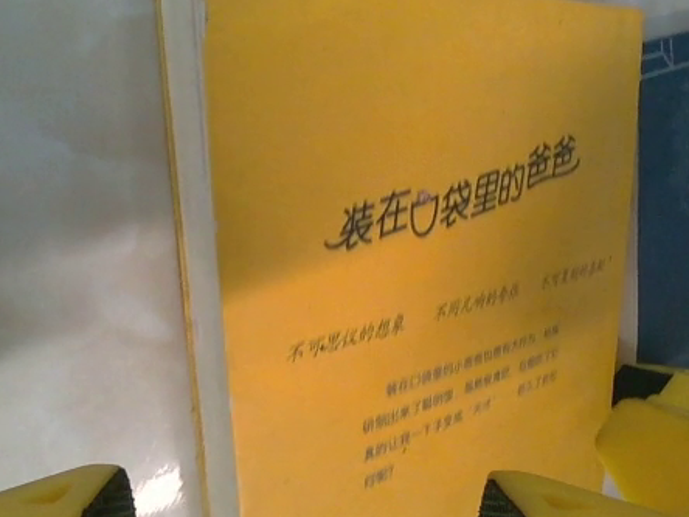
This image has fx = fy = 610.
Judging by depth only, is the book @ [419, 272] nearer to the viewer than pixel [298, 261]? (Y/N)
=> N
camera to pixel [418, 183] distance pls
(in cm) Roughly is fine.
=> Roughly 14 centimeters from the viewpoint.
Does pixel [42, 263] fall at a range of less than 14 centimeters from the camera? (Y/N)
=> Y
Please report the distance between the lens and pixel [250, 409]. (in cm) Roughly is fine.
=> I'd estimate 12 centimeters.
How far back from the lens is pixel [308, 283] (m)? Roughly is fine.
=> It's roughly 0.13 meters from the lens.
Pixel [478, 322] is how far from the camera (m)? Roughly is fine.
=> Estimated at 0.16 meters.
